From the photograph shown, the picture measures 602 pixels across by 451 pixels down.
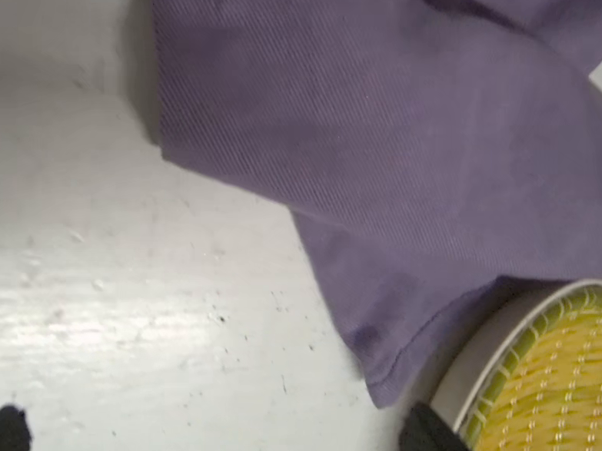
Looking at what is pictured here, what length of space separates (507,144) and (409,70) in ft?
0.192

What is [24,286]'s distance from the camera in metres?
0.149

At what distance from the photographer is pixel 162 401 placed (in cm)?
19.0

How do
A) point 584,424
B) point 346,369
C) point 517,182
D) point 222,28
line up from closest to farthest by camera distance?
point 222,28, point 517,182, point 346,369, point 584,424

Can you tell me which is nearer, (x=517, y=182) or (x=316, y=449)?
(x=517, y=182)

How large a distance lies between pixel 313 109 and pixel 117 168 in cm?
6.4

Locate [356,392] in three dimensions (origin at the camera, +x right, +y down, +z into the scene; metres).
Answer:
(0.021, 0.066, 0.250)

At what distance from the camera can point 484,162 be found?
200mm

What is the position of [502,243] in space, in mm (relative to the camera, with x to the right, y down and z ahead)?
(76, 4, 223)

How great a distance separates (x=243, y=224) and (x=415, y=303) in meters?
0.098

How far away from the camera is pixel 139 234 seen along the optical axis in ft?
0.549

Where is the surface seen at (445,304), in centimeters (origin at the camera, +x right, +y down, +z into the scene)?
(6.5, 3.2, 26.9)

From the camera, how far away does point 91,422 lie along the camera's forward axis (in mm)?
175

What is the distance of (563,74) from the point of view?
0.223 meters

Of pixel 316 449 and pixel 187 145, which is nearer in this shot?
pixel 187 145

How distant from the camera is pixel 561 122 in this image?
22.4 centimetres

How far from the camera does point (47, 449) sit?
167 millimetres

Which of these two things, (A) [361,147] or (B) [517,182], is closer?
(A) [361,147]

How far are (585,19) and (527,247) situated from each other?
4.16 inches

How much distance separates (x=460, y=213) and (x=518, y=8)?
0.341 ft

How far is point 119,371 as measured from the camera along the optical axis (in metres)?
0.176

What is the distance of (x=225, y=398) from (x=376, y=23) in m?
0.138

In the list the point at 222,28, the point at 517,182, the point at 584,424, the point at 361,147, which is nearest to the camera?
the point at 222,28
